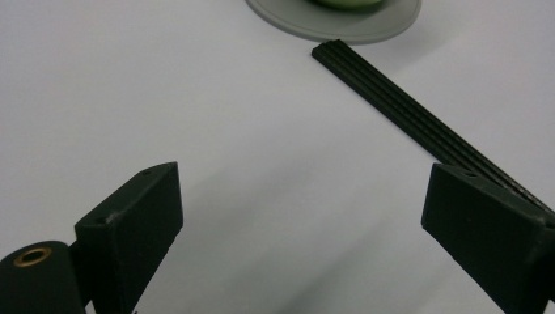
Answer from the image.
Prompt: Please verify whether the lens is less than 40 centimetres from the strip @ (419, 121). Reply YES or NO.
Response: YES.

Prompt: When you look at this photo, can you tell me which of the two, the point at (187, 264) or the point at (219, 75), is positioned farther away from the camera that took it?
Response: The point at (219, 75).

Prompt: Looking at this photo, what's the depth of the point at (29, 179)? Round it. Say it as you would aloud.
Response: Fifteen centimetres.

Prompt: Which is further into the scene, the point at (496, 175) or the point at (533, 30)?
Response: The point at (533, 30).

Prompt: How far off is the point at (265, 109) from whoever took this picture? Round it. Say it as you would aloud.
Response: Eighteen centimetres.

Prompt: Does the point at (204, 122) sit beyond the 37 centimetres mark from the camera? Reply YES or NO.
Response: NO.

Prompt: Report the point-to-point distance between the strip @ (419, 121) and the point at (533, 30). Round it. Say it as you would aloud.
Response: Sixteen centimetres.

